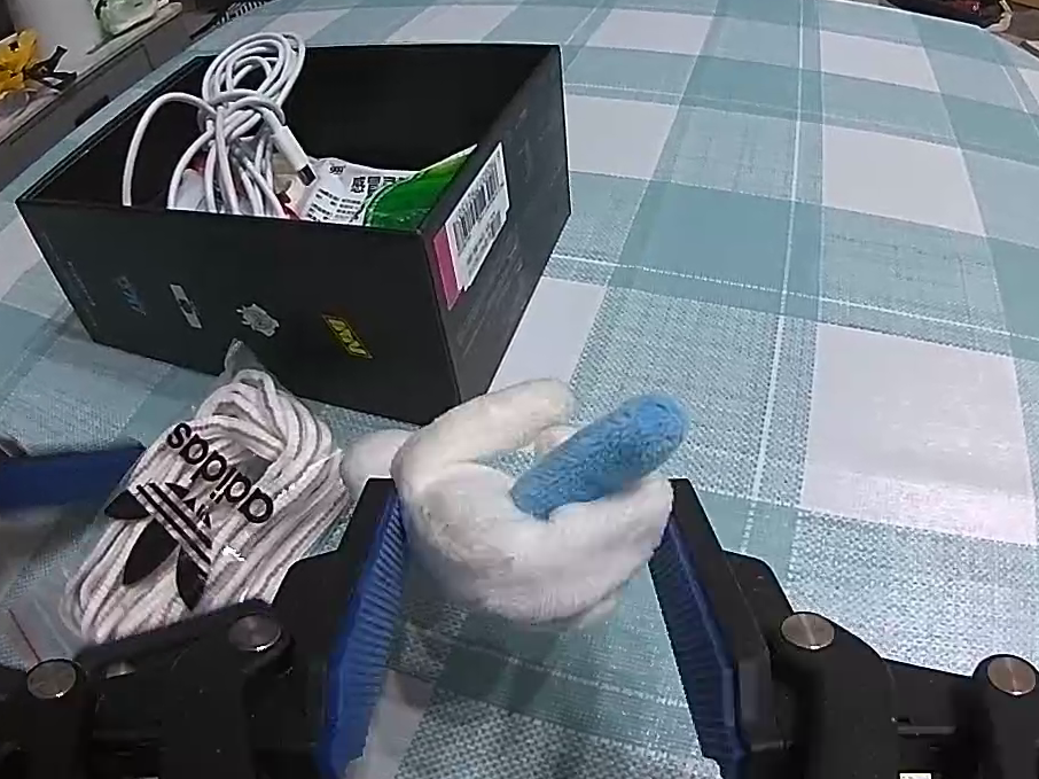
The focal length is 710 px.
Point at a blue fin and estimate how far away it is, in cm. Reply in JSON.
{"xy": [539, 508], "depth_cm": 10.5}
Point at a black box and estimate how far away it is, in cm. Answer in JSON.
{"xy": [311, 269], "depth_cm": 17.9}
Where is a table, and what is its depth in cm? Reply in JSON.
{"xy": [897, 269], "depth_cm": 24.6}
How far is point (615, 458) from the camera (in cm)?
9.9
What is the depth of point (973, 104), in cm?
34.0
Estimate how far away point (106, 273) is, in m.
0.21
